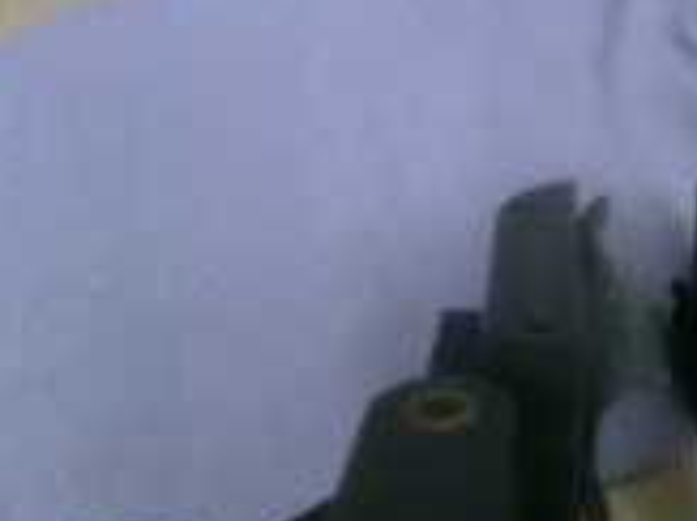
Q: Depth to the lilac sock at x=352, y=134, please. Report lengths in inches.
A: about 4.7 inches
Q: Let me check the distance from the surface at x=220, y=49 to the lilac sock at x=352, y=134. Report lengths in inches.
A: about 0.8 inches
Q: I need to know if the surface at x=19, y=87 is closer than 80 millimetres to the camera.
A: no
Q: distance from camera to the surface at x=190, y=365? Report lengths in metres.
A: about 0.120 metres
